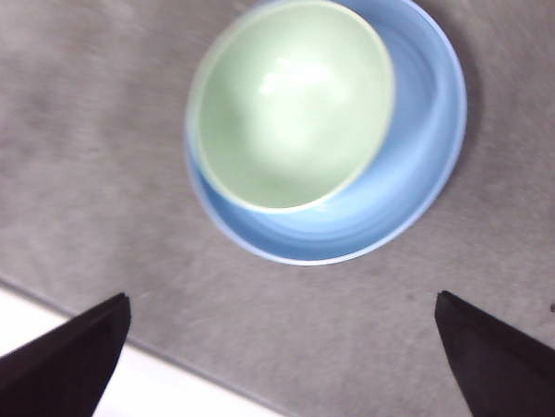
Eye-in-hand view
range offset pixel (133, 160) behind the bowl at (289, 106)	0.060 m
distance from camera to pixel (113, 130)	0.394 m
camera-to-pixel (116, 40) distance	0.401 m
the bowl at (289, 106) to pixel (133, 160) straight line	0.157 m
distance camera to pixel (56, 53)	0.433 m
